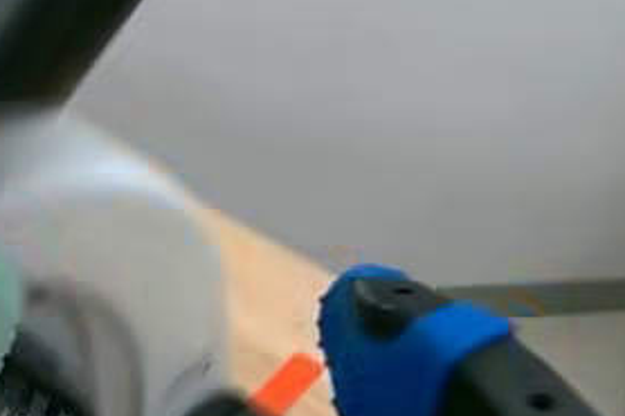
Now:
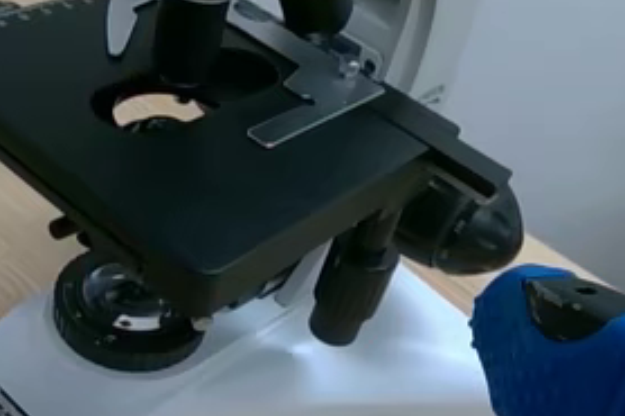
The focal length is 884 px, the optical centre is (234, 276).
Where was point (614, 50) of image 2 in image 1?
out of view
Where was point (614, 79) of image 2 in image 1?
[605, 28]
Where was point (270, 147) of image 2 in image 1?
out of view
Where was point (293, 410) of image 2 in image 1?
out of view
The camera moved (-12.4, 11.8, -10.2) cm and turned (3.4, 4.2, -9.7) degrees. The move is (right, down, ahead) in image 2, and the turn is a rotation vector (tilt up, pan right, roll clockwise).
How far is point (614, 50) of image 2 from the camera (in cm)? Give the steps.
Match in image 1: out of view, so can't triangulate
Depth by eye ≈ 131.3 cm
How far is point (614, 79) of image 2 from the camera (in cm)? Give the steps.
Match in image 1: (605, 28)
Lens distortion: small
Without the rotation = (605, 28) rotated by (-3.4, -4.2, 9.7) degrees = (557, 147)
Shift in y = 147 - 79 = 68 px
Pixels from centre = 147 - 276 = -129 px
Depth = (focal length * move down - pixels from centre * move ahead) / shift = (884 * 11.8 - (-129) * (-10.2)) / 68 = (10431.2 - 1315.8) / 68 = 9115.4 / 68 = 134.0 cm
